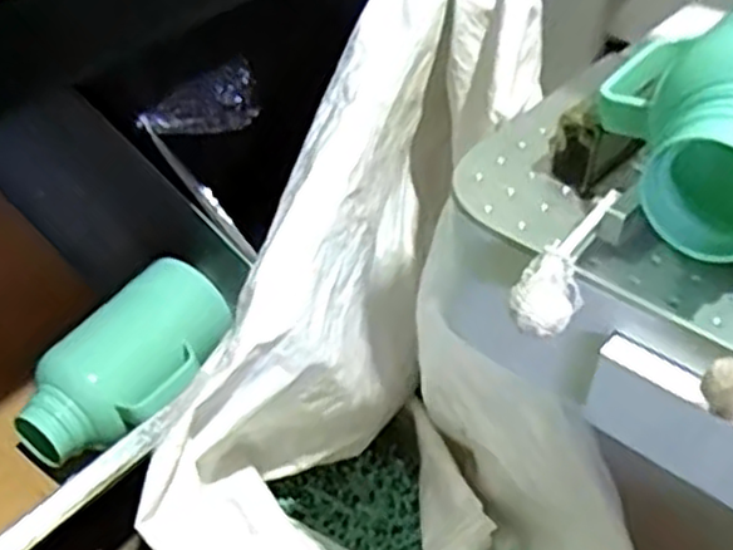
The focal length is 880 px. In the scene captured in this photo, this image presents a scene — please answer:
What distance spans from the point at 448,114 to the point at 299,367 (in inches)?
15.02

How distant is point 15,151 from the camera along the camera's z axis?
3.313 feet

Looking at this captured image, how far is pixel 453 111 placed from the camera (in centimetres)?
103.5

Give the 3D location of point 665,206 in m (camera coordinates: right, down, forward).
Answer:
(0.152, -0.034, 0.468)

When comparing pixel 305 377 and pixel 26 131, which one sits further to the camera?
pixel 26 131

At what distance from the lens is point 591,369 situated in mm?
539

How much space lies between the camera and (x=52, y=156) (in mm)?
1029

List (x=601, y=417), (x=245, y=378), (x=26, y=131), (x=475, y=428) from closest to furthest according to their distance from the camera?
(x=601, y=417)
(x=245, y=378)
(x=475, y=428)
(x=26, y=131)

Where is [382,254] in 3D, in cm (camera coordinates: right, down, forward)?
(1.8, -2.4, 106.5)

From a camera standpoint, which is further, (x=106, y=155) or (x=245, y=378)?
(x=106, y=155)

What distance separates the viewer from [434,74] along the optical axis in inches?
40.30

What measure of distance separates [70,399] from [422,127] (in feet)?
1.670

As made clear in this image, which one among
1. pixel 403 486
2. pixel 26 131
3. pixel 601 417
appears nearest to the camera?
pixel 601 417

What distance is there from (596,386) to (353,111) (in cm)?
42.7

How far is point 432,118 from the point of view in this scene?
1.052 m

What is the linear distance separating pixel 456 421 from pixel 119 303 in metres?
0.382

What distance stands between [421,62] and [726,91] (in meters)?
0.509

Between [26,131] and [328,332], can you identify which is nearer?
[328,332]

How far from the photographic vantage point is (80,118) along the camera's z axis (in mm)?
1019

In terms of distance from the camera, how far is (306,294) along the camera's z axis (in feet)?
2.676

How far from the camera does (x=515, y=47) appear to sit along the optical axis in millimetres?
944

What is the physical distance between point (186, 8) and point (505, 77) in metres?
0.371

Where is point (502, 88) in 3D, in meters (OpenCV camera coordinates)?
(0.138, -0.190, 0.930)
